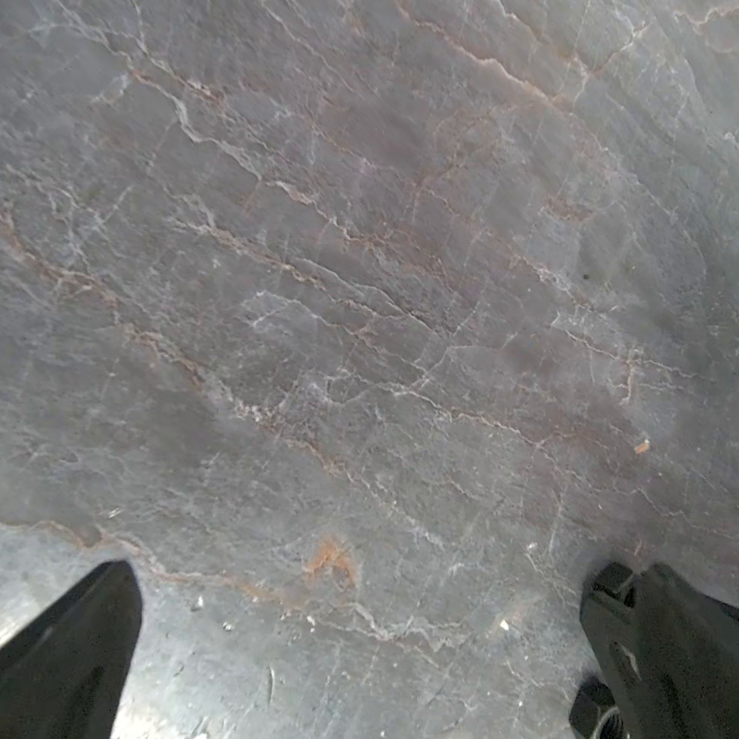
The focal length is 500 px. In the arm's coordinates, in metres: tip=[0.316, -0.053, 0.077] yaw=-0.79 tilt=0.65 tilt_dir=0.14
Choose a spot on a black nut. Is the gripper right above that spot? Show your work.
Black nut: pixel (598, 722)
Spot straight below the gripper: (289, 493)
Gap right in the picture ≈ 0.114 m
Gap up in the picture ≈ -0.089 m
Picture right, in the arm's axes = (cos(yaw), sin(yaw)) = (cos(-0.79), sin(-0.79)) = (0.704, -0.710)
Picture up, in the arm's axes = (-sin(yaw), cos(yaw)) = (0.710, 0.704)
Move = gap right × picture right + gap up × picture up = 0.114 × (0.704, -0.710) + (-0.089) × (0.710, 0.704) = (0.017, -0.144) m
Target = tip + move = (0.316, -0.053) + (0.017, -0.144) = (0.333, -0.197) m
Distance to move = √(0.017² + (-0.144)²) = 0.145 m
Lined up (within 0.02 m)? 0.145 ≥ 0.02, so no
